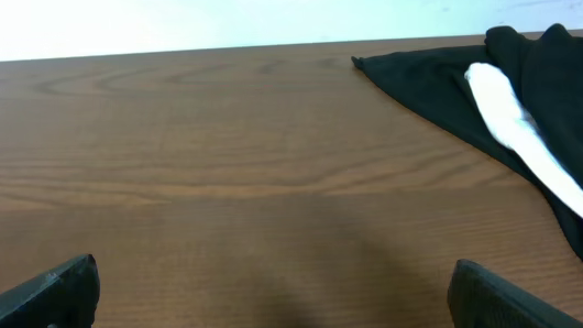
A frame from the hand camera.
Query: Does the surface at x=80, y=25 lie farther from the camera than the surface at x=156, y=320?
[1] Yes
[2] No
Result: [1] Yes
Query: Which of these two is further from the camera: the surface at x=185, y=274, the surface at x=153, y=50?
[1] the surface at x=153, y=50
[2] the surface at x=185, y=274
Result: [1] the surface at x=153, y=50
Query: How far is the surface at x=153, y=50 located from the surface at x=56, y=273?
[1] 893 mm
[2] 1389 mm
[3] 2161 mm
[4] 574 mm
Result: [4] 574 mm
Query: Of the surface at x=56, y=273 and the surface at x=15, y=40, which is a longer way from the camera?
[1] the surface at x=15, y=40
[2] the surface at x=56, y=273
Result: [1] the surface at x=15, y=40
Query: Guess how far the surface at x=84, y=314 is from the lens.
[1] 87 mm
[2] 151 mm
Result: [1] 87 mm
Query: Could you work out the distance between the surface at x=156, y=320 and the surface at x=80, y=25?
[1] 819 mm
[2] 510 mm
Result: [2] 510 mm
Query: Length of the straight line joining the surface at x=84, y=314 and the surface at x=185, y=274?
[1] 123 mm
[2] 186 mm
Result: [2] 186 mm
